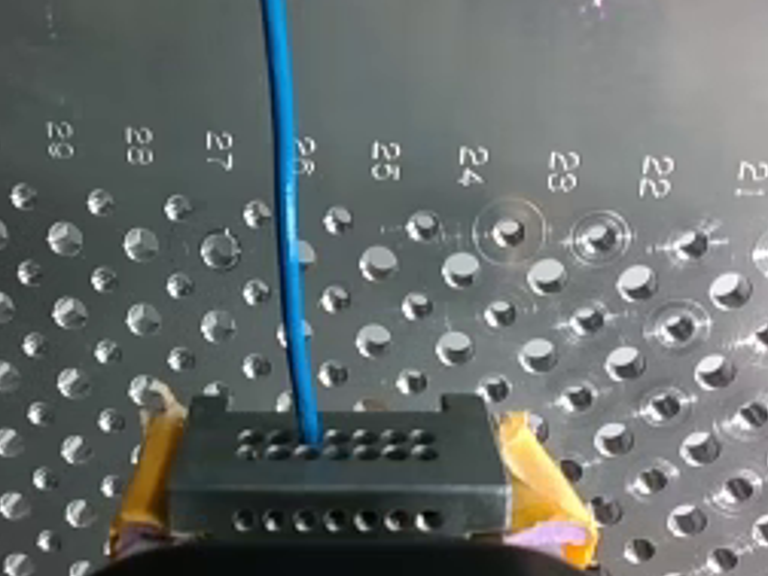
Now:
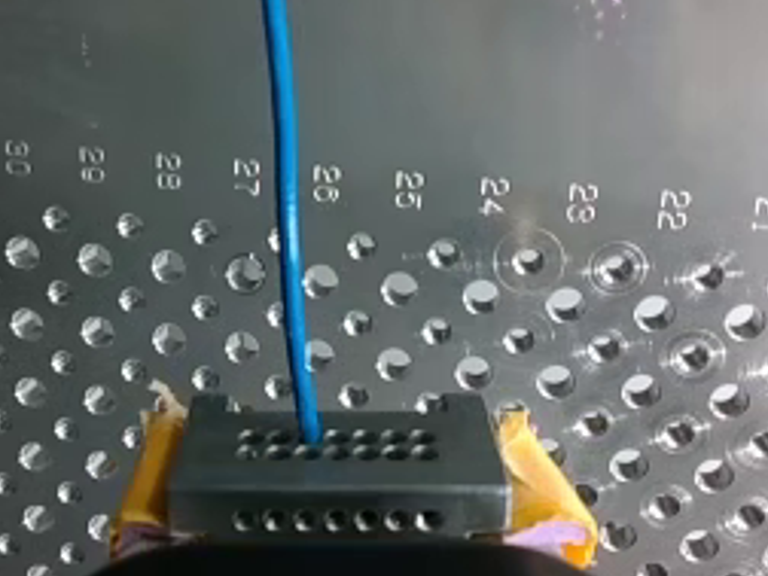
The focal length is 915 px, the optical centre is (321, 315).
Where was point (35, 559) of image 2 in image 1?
[12, 547]
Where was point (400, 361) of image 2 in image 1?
[380, 337]
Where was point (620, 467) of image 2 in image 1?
[605, 442]
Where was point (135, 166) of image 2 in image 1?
[105, 141]
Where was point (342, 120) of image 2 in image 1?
[316, 89]
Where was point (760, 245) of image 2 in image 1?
[745, 211]
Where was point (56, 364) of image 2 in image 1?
[28, 346]
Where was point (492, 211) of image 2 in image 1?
[471, 182]
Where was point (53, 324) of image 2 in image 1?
[24, 306]
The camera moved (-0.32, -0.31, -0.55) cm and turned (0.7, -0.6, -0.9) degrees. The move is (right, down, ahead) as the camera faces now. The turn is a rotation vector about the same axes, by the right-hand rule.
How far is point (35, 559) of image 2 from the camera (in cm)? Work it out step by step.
Same point in image 1: (12, 547)
Lens distortion: small
Without the rotation = (12, 547) rotated by (-0.7, 0.6, 0.9) degrees = (18, 553)
Shift in x = 18 - 35 = -17 px
Pixels from centre = 18 - 321 = -303 px
Depth = (focal length * move right - pixels from centre * move ahead) / shift = (915 * (-0.32) - (-303) * (-0.55)) / (-17) = (-292.8 - 166.65) / (-17) = -459.45 / (-17) = 27.0 cm
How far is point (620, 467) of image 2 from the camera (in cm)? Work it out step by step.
Same point in image 1: (605, 442)
Lens distortion: small
Without the rotation = (605, 442) rotated by (-0.7, 0.6, 0.9) degrees = (614, 458)
Shift in y = 458 - 467 = -9 px, too small to triangulate
Estimated depth ≈ 23.2 cm
